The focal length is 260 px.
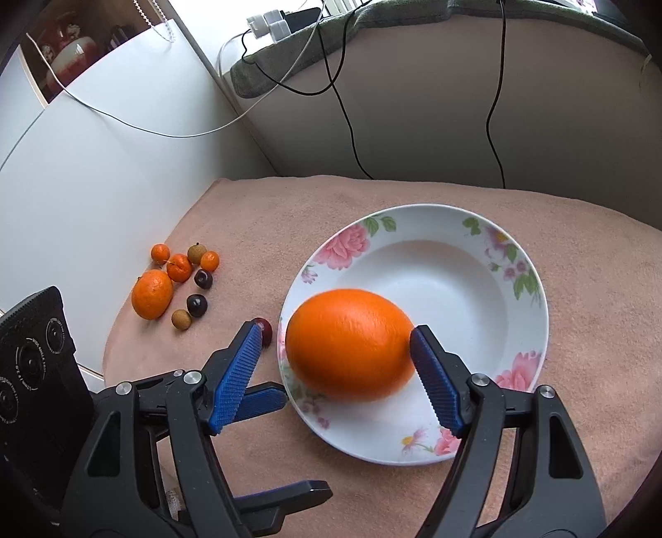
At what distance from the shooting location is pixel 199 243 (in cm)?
36.5

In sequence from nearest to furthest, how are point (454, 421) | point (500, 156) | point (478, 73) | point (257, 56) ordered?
point (454, 421) < point (478, 73) < point (500, 156) < point (257, 56)

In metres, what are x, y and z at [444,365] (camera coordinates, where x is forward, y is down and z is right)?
(0.081, 0.038, 0.041)

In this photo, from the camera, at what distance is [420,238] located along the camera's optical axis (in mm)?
189

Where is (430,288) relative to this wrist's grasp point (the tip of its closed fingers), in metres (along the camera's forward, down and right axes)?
(0.050, -0.017, 0.071)

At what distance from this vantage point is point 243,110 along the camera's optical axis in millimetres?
463

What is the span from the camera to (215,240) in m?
0.348

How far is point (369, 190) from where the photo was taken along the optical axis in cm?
27.5

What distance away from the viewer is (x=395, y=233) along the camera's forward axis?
0.649ft

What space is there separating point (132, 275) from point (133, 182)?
0.172 meters

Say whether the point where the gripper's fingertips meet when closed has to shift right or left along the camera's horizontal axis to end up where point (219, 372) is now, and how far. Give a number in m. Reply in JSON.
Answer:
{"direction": "left", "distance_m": 0.041}

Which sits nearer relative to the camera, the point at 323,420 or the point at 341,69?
the point at 323,420

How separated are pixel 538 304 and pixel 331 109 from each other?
397mm

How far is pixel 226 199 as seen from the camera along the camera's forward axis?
410mm

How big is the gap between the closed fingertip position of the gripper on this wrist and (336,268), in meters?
0.079

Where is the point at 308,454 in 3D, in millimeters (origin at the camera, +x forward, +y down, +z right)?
(139, 134, -17)

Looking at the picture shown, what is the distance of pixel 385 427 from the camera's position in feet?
0.403

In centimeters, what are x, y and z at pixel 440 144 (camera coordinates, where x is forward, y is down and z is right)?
(32.9, -17.5, 16.0)

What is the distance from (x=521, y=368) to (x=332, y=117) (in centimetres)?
42.5

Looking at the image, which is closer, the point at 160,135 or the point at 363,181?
the point at 363,181

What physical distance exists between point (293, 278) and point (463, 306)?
0.508 feet

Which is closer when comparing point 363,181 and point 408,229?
point 408,229

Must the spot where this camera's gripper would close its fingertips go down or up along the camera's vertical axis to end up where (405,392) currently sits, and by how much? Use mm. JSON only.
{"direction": "down", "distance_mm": 47}

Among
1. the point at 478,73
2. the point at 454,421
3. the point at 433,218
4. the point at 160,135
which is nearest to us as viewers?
the point at 454,421

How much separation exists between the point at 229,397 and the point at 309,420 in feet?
0.253

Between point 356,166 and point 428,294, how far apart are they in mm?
344

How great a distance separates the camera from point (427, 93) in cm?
27.2
